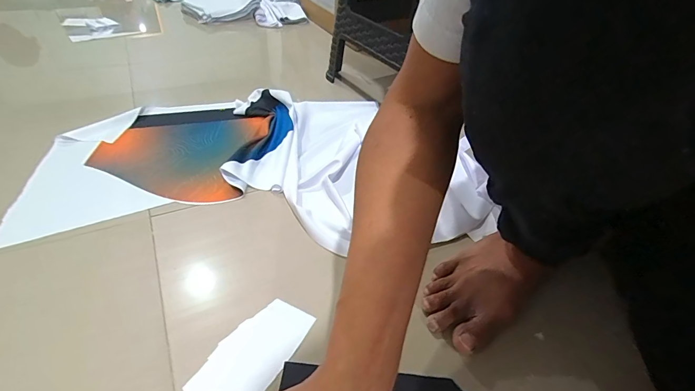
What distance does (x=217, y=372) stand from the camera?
366 millimetres

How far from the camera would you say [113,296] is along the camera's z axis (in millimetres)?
457

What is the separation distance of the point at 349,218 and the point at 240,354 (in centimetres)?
23.7

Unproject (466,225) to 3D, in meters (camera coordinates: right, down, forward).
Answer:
(0.177, 0.045, 0.539)

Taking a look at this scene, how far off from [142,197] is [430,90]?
454 millimetres

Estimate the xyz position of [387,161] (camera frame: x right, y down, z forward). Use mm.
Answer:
(36, -30, 320)

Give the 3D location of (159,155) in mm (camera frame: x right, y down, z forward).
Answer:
(-327, -69, 629)

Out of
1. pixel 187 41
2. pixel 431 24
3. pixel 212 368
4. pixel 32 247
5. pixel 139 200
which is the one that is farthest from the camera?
pixel 187 41

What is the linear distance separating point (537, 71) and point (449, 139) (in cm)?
9.1

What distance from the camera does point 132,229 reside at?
498mm

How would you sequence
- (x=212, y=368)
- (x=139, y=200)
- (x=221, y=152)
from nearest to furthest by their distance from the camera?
(x=212, y=368) < (x=139, y=200) < (x=221, y=152)

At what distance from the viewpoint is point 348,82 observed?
3.016 ft

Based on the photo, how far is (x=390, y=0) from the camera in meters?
0.931

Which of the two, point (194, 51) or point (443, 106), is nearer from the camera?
point (443, 106)

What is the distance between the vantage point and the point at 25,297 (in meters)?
0.427

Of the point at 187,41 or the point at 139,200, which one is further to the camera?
the point at 187,41

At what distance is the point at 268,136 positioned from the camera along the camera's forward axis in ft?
2.179

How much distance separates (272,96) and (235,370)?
54.1 cm

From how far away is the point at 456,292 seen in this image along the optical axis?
0.428 meters

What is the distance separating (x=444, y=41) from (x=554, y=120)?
5.34 inches

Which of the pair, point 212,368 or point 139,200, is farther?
point 139,200

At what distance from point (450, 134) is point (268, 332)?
28.7cm

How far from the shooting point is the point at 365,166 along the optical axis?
0.328 meters
